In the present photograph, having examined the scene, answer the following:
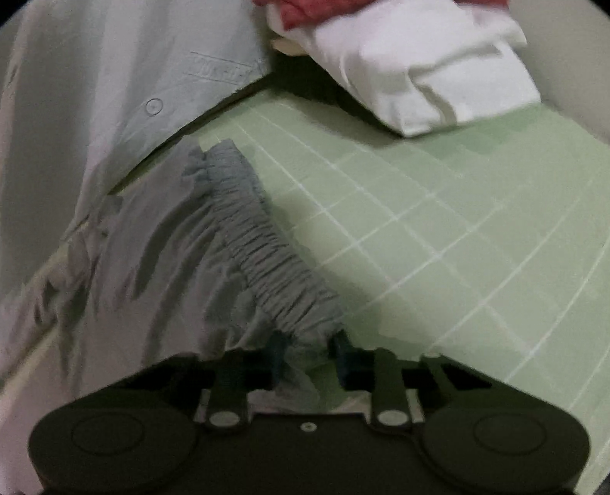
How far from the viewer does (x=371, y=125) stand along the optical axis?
285 mm

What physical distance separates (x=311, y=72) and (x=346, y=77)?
6.43 inches

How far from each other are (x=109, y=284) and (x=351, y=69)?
274 millimetres

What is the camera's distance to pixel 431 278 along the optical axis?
0.524 ft

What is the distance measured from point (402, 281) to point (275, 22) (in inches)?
14.03

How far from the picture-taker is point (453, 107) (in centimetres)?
17.7

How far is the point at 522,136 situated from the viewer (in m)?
0.22

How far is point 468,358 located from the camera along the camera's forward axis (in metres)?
0.12

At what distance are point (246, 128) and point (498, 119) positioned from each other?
0.32 m

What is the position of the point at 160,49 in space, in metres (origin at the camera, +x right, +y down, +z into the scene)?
(-0.214, -0.298, 0.312)

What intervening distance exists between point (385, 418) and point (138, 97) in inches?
19.23

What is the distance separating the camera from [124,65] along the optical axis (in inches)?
11.79

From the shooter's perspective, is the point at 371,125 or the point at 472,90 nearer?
the point at 472,90

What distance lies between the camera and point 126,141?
0.39 m

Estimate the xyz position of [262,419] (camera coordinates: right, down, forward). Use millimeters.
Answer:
(-9, 37, 53)

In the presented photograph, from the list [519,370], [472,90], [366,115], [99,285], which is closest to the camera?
[519,370]

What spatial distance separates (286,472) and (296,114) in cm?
37.5

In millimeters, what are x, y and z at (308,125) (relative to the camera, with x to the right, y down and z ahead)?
(4, -145, 320)

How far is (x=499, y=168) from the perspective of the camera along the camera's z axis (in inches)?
7.85

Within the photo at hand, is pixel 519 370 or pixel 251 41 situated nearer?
pixel 519 370

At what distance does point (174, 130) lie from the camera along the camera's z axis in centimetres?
41.8

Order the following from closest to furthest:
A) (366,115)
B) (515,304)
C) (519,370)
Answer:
1. (519,370)
2. (515,304)
3. (366,115)

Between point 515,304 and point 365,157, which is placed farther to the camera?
point 365,157
